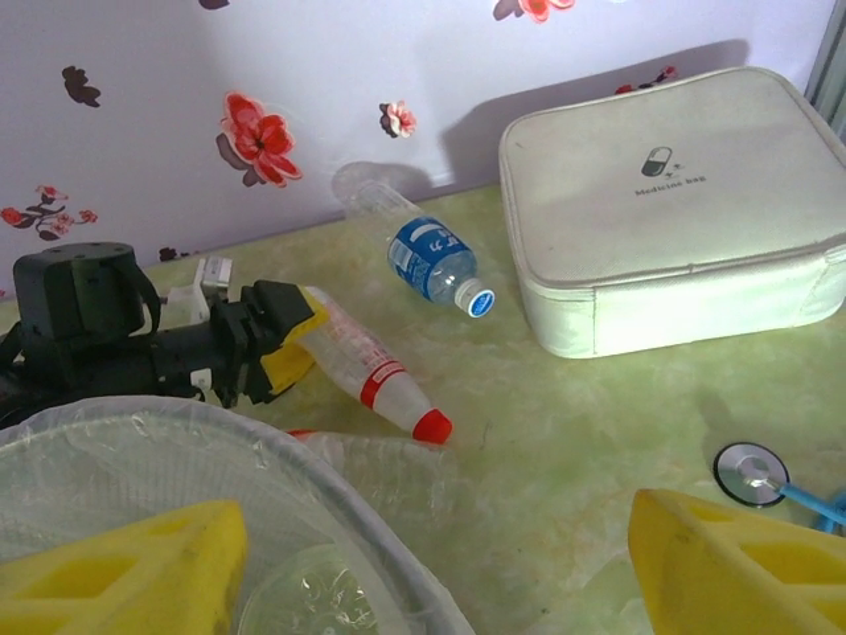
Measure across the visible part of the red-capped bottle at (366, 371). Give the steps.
True size ≈ 5.1 cm
Edge pixels: (348, 392), (386, 350)
Apparent size = √((386 - 348)² + (392 - 350)²) = 57 px
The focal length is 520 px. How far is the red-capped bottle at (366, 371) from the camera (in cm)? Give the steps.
Distance from the camera = focal length × true size / apparent size = 520 × 5.1 / 57 = 46.5 cm
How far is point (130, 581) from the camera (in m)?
0.064
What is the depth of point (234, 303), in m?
0.402
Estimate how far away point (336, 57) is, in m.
0.499
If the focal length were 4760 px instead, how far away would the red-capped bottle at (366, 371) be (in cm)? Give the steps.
Distance from the camera = focal length × true size / apparent size = 4760 × 5.1 / 57 = 425.9 cm
